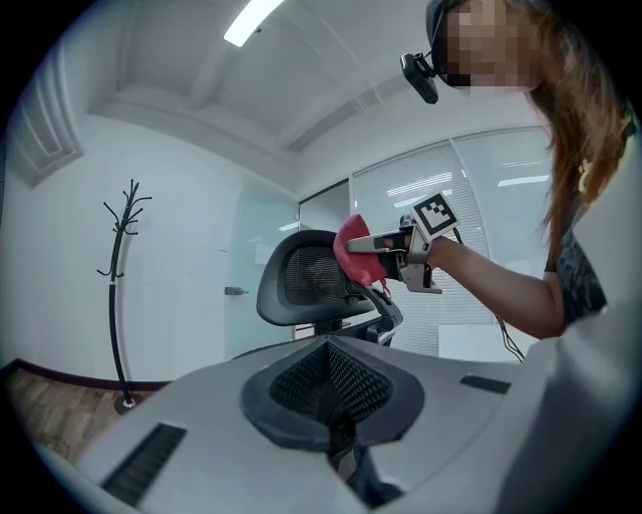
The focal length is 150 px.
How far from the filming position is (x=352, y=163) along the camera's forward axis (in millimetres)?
1668

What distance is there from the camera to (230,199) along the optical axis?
1479 mm

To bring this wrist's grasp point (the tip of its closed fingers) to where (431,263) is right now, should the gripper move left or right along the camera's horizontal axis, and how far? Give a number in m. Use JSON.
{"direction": "right", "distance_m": 0.172}

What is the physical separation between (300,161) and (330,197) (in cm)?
119.1

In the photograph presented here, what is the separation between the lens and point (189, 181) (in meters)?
1.151

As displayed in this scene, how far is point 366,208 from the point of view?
4.841 feet

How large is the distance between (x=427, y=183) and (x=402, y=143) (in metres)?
0.588

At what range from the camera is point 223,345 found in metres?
1.245

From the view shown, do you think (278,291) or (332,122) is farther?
(332,122)

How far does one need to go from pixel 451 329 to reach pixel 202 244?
2.154m

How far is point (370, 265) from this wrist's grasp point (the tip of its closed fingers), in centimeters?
18.1

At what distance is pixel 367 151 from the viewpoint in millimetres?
1547

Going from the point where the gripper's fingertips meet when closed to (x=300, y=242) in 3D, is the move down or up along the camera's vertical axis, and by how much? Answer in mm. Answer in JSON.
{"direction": "up", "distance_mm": 83}

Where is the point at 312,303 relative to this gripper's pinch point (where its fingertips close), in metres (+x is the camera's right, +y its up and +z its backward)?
(-0.026, -0.032, -0.165)

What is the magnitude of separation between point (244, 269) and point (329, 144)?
216.2 centimetres

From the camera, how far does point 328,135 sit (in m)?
2.062

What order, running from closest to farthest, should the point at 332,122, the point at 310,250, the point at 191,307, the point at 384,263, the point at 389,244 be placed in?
1. the point at 389,244
2. the point at 384,263
3. the point at 310,250
4. the point at 191,307
5. the point at 332,122

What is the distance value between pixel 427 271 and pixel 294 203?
86.61 inches

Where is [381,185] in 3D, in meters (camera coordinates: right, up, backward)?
(0.606, 0.742, -1.395)

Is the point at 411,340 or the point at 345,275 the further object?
the point at 411,340

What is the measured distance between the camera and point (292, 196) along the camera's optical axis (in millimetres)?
2159

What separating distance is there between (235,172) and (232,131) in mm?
774

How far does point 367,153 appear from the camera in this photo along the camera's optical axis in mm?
1541

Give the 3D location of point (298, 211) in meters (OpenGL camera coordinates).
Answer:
(-0.355, 0.700, -2.194)

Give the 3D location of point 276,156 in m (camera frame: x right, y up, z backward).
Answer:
(-0.743, 1.657, -2.130)

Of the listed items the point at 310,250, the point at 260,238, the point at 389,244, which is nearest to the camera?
the point at 389,244

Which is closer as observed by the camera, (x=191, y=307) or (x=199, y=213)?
(x=191, y=307)
